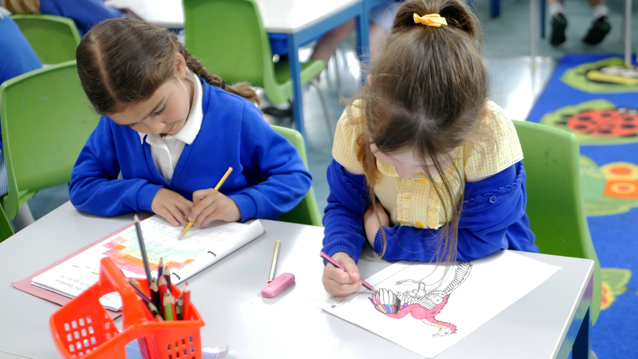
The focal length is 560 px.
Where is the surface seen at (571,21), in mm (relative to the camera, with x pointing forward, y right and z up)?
(4586, 2072, 1293)

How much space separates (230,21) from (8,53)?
3.06 ft

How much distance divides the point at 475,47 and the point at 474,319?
0.41 metres

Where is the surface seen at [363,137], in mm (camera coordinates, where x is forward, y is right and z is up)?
(970, 77, 73)

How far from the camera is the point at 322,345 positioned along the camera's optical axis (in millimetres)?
793

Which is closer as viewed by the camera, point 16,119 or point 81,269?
point 81,269

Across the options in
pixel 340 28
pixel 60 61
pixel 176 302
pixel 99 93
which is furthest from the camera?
pixel 340 28

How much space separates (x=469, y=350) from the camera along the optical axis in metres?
0.76

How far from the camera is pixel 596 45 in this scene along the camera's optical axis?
13.3 ft

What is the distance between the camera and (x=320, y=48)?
10.9 ft

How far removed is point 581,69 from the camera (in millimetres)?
3641

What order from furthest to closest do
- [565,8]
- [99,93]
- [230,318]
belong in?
[565,8] → [99,93] → [230,318]

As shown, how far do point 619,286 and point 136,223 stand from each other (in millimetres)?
1640

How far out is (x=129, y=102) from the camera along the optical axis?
108 centimetres

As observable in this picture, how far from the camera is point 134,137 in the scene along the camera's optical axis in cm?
127

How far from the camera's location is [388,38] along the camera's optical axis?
0.91 meters

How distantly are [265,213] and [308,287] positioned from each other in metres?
0.30

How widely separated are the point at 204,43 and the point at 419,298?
1.98 m

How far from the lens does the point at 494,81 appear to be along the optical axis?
0.93 metres

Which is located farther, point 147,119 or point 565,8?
point 565,8

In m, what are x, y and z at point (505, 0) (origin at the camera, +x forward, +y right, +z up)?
(5.32, 1.78, 1.71)

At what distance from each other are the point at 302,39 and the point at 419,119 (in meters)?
1.77

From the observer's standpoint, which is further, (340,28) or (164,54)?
(340,28)
